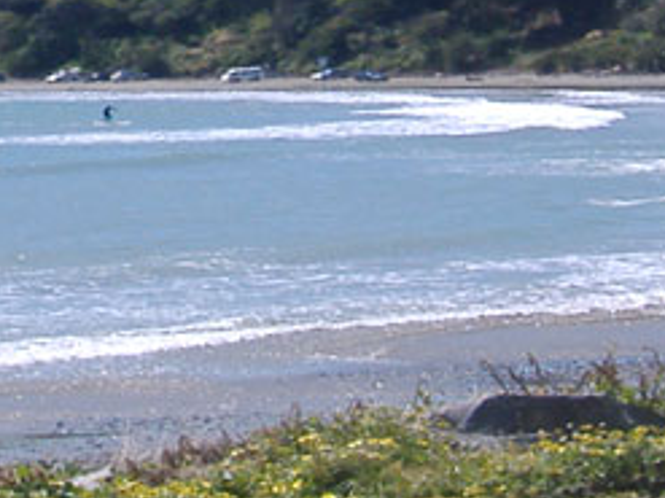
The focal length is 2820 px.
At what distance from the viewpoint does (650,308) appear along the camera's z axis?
21.6 metres

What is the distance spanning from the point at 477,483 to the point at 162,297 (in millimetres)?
14587

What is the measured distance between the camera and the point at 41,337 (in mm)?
20664

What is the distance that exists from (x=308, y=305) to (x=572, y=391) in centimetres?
1101

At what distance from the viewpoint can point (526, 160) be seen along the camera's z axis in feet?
152

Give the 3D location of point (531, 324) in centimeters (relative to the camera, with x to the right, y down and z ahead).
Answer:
(144, 54, 2066)

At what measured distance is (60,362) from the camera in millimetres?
19073

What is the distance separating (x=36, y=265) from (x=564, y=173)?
15568 mm

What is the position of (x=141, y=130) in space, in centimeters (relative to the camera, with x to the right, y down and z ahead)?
(-450, -278, 6616)

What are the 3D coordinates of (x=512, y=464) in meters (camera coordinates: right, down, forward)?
(0.60, 0.72, 9.54)

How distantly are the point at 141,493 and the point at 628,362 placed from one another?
29.3 ft

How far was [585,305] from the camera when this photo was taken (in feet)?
72.5

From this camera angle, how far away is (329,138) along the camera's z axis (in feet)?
186

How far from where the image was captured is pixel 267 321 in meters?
21.6

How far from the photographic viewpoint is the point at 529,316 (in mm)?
21302

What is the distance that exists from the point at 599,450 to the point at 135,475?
2.06 m

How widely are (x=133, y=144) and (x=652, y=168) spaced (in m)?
17.7

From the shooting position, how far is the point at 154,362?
62.3 feet
